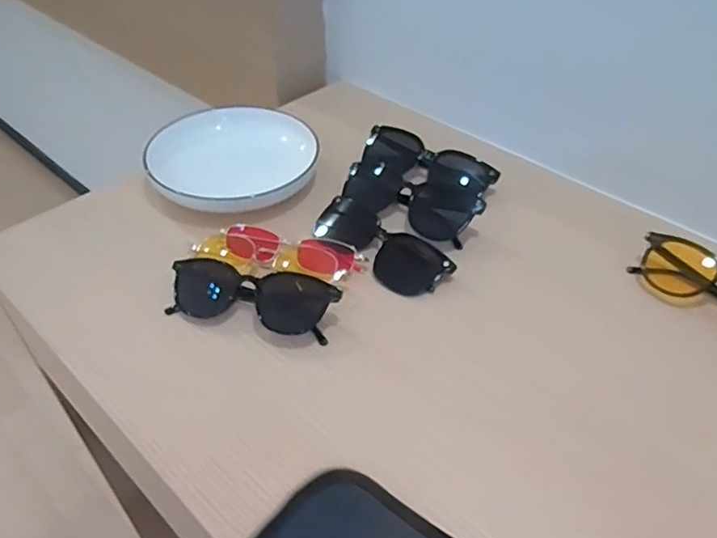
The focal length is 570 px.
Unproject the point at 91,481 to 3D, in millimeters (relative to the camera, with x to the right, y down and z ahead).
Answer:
(-581, 463, 1213)

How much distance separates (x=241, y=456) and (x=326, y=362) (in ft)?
0.31

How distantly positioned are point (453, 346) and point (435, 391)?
1.86 inches

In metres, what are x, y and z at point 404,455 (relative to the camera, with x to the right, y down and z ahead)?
(0.031, 0.128, 0.386)

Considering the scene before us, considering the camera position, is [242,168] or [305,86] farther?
[305,86]

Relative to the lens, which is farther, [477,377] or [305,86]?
[305,86]

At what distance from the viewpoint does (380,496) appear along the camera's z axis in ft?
1.17

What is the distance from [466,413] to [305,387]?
0.12m

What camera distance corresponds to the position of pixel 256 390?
42.4cm

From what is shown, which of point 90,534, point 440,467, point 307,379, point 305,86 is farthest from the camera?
point 90,534

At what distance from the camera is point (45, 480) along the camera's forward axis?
121.7 centimetres

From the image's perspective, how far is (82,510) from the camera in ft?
3.90

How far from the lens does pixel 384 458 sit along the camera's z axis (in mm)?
381

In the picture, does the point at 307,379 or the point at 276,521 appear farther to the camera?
the point at 307,379

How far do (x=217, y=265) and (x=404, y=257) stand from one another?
16.1 centimetres

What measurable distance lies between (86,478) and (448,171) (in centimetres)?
106.6

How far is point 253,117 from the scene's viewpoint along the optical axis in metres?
0.61

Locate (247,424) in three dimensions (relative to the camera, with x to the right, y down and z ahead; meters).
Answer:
(-0.080, 0.112, 0.405)

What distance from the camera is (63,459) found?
123.5 centimetres

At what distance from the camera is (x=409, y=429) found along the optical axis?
402 mm

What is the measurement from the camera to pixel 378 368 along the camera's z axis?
43.4cm

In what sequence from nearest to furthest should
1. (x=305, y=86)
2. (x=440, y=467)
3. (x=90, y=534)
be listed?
(x=440, y=467), (x=305, y=86), (x=90, y=534)

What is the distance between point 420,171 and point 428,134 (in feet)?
0.54
